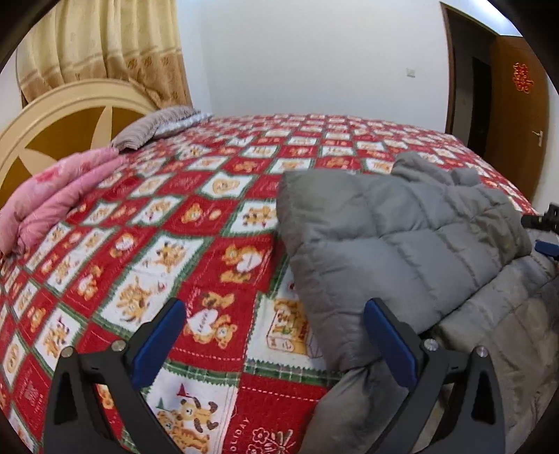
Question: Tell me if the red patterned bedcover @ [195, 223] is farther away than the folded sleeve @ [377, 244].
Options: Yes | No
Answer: Yes

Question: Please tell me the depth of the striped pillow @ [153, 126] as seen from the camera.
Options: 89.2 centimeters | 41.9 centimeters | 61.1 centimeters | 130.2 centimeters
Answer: 89.2 centimeters

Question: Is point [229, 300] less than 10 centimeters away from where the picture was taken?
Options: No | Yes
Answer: No

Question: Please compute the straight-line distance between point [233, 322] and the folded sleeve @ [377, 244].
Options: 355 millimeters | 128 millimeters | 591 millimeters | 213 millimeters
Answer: 128 millimeters

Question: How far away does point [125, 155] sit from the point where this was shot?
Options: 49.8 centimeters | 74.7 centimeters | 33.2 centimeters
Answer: 74.7 centimeters

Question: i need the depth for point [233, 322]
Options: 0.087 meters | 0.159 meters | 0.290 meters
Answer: 0.159 meters

